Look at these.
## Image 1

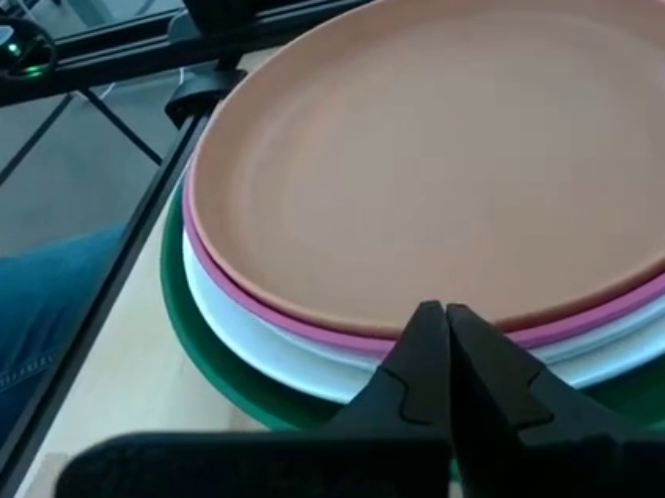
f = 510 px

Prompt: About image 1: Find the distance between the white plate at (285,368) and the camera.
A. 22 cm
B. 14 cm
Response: B.

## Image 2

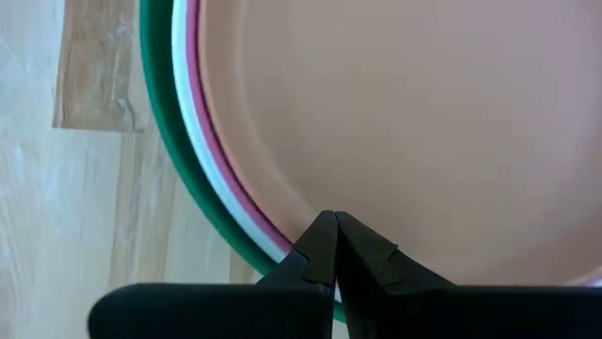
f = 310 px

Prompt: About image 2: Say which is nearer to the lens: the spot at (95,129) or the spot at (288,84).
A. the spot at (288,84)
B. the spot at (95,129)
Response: A.

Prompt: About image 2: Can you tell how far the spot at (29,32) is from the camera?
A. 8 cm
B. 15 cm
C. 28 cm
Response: B.

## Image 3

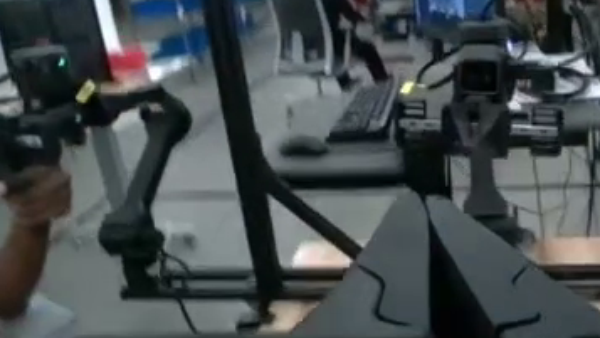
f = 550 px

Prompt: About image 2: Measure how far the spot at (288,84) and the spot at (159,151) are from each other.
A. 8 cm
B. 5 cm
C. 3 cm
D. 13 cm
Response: A.

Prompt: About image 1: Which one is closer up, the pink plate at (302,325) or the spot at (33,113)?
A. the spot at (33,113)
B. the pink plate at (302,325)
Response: B.

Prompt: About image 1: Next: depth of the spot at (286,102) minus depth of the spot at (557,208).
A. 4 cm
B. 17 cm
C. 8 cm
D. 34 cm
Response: C.

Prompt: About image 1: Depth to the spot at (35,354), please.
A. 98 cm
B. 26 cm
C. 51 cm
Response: C.

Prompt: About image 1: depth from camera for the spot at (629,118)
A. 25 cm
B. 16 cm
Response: B.

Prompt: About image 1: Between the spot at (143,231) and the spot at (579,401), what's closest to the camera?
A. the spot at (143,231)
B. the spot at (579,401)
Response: B.

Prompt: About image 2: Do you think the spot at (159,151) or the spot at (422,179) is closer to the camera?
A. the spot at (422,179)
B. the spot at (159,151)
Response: A.

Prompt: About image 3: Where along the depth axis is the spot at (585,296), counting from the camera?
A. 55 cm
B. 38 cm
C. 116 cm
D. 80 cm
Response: D.

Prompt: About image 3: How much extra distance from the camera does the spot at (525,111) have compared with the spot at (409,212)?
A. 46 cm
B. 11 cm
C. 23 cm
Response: A.

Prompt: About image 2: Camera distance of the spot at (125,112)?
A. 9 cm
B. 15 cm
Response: B.

